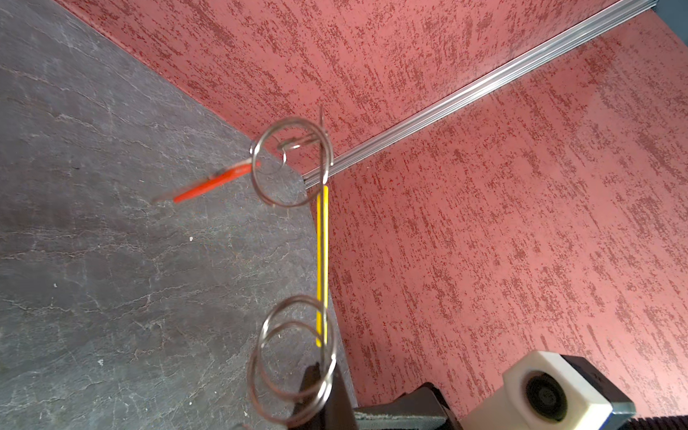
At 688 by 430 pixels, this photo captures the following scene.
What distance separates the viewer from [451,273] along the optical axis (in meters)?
0.750

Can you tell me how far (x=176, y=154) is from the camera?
0.436 metres

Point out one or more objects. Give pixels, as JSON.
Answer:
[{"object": "red-tagged key", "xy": [219, 182]}]

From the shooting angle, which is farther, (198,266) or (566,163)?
(566,163)

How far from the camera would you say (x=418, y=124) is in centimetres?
85.4

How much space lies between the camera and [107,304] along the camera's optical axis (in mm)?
270

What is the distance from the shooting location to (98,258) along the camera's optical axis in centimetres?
27.8

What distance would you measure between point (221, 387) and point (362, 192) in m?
0.644

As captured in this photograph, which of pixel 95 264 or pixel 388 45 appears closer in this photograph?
pixel 95 264

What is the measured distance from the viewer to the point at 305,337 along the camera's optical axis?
58.4 centimetres

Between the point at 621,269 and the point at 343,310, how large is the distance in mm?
635

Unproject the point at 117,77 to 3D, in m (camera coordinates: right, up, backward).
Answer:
(-0.329, 0.187, -0.383)

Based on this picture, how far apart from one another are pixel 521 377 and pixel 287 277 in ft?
1.630

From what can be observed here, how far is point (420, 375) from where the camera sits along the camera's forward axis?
28.48 inches

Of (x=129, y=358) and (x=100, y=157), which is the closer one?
(x=129, y=358)

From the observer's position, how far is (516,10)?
625 millimetres

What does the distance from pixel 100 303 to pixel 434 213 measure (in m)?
0.732

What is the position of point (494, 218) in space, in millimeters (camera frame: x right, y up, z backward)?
(375, -9, -741)
